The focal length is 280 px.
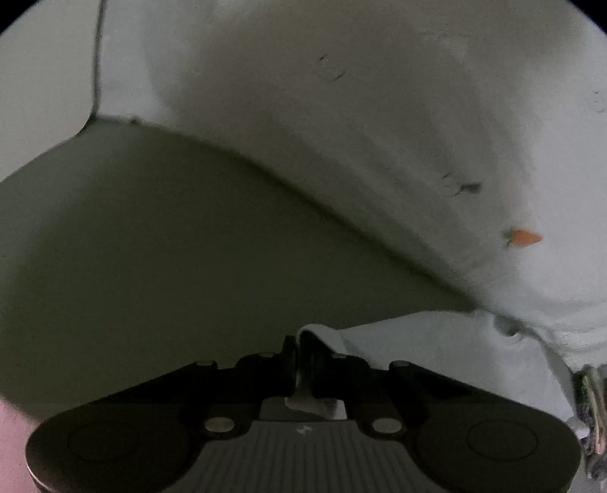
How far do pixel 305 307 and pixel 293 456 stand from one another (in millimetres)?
225

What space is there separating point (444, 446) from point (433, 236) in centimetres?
33.0

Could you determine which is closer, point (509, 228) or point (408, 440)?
point (408, 440)

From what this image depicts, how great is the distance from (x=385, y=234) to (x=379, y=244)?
0.67 inches

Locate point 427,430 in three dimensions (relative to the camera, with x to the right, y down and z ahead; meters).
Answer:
(0.029, 0.037, 0.056)

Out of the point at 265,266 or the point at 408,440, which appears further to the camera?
the point at 265,266

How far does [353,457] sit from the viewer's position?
2.01 inches

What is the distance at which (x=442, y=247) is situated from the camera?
1.134 ft

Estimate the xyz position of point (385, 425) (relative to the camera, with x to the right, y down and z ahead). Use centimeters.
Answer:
(1.9, 3.6, 6.0)

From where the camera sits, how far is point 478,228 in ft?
1.02

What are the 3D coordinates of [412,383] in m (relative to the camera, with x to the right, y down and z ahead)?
(0.034, 0.034, 0.080)

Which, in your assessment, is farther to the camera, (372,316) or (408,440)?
(372,316)

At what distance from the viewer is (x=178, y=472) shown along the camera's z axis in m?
0.04

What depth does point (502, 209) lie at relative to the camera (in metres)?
0.28

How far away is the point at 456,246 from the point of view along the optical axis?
33.8 centimetres

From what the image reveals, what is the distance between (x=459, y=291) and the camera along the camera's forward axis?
38.3cm

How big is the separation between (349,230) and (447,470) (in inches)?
13.18

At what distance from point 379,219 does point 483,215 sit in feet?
0.45

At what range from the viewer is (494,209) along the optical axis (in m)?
0.28

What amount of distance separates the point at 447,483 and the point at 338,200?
0.34 meters

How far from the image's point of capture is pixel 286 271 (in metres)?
0.29
